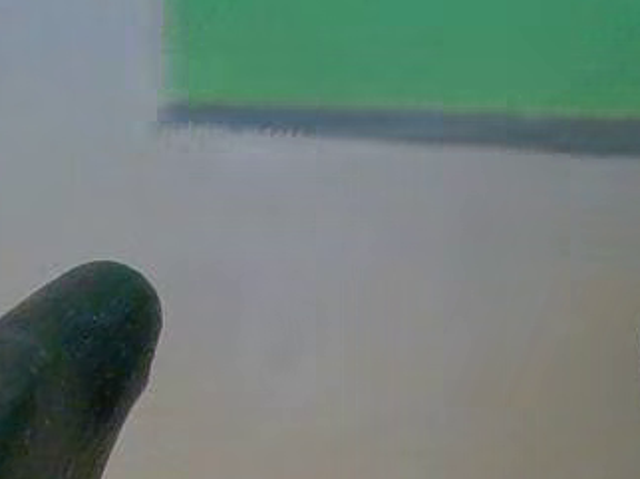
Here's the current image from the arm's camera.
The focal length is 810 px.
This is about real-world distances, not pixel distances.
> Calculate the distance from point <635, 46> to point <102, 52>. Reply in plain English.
The segment joining point <635, 46> and point <102, 52> has a length of 25.3 cm.
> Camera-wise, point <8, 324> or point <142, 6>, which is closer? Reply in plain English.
Between point <8, 324> and point <142, 6>, the lens is nearest to point <8, 324>.
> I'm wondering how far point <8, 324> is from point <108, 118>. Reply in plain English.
Point <108, 118> and point <8, 324> sit about 31.3 cm from each other.
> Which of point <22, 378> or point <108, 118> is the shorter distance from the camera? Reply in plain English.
Between point <22, 378> and point <108, 118>, the one more in the foreground is point <22, 378>.
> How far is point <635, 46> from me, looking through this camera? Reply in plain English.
Point <635, 46> is at a depth of 39.5 cm.
